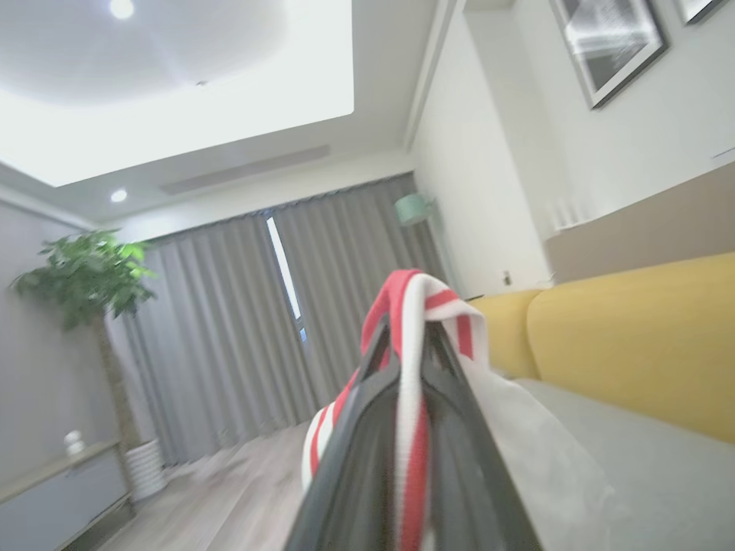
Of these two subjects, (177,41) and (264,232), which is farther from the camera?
(264,232)

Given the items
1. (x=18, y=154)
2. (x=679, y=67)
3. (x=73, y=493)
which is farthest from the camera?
(x=18, y=154)

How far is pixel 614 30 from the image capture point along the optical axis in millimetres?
1311

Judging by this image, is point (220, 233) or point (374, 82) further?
point (220, 233)

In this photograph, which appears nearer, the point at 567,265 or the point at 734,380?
the point at 734,380

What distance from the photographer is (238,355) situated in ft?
11.662

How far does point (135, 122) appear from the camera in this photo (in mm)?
2559

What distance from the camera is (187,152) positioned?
3046 mm

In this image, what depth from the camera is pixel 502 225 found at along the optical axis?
2147 millimetres

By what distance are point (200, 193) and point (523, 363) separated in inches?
129.12

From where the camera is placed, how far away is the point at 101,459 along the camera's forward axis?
7.353ft

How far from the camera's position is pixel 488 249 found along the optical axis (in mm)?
2456

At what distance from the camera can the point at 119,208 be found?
359.5cm

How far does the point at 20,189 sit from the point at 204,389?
2.036 metres

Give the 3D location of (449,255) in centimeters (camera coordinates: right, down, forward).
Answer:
(74.7, -18.4, 335.1)

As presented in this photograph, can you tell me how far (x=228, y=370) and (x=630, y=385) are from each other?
331.6cm

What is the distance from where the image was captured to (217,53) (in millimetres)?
2181

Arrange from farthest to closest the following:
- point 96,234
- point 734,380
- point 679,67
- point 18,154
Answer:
point 96,234
point 18,154
point 679,67
point 734,380

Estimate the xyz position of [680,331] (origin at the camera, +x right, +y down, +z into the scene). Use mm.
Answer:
(688, 123, 742)

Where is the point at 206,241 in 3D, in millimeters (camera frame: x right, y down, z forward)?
(-1503, -317, 3693)

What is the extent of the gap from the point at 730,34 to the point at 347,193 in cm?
311.9

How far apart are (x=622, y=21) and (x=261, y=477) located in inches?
115.34

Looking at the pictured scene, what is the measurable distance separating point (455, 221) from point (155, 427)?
3.169 metres
